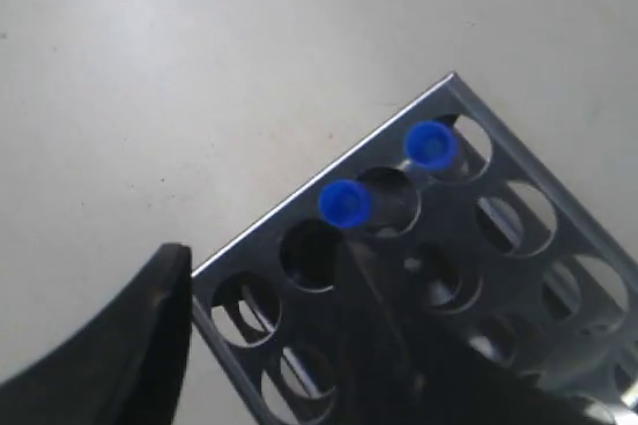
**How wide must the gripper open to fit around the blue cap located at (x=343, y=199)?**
The blue cap located at (x=343, y=199): about 12 mm.

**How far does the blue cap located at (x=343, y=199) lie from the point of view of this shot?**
Depth: 139 mm.

